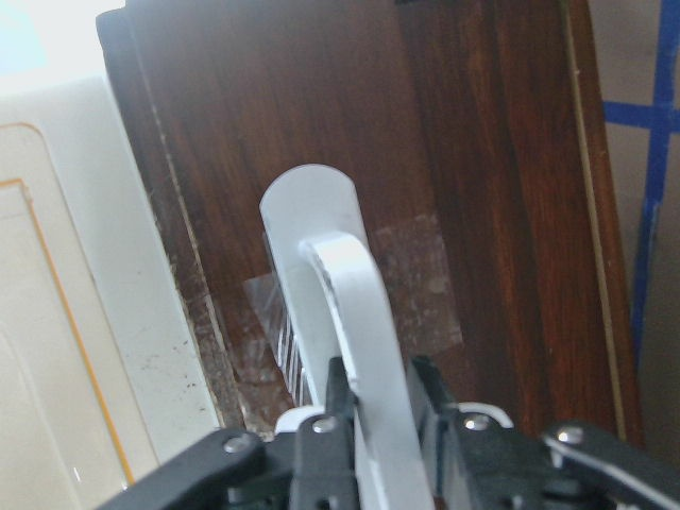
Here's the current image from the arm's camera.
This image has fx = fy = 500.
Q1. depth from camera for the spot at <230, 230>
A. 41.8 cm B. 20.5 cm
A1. B. 20.5 cm

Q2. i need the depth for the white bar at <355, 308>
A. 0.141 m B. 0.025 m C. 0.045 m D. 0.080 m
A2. A. 0.141 m

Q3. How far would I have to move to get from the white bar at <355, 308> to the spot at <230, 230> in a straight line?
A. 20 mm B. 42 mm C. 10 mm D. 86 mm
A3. D. 86 mm

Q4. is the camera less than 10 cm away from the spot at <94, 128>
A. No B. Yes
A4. A. No

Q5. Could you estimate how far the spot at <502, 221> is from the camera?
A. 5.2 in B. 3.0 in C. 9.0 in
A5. C. 9.0 in

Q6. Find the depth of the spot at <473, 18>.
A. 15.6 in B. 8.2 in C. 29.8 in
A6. B. 8.2 in

